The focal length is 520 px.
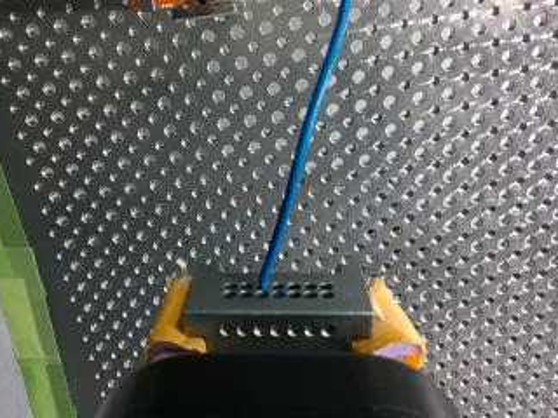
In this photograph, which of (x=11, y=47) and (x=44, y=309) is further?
(x=44, y=309)

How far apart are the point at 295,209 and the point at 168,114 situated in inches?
4.67

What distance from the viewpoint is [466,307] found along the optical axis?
17.02 inches

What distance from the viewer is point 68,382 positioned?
1.545 ft

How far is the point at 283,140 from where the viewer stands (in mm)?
386

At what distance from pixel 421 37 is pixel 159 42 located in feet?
0.583

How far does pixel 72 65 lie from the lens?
1.219 ft

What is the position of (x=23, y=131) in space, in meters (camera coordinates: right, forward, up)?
(-0.189, 0.389, 0.057)

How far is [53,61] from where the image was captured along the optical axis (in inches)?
14.61

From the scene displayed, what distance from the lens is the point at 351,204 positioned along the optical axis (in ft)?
1.321

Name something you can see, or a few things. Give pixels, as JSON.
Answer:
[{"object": "blue cable", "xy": [300, 175]}, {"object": "orange-tipped clip", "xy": [187, 9]}, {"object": "grey connector", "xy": [278, 305]}]

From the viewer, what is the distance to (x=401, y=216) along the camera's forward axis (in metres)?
0.405

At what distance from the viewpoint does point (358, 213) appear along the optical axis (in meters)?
0.405

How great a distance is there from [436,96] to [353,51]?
0.067 meters

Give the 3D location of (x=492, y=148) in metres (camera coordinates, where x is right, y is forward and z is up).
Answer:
(0.154, 0.385, 0.043)

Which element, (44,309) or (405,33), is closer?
(405,33)

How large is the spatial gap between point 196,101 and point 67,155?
108 mm

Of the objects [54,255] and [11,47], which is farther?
[54,255]
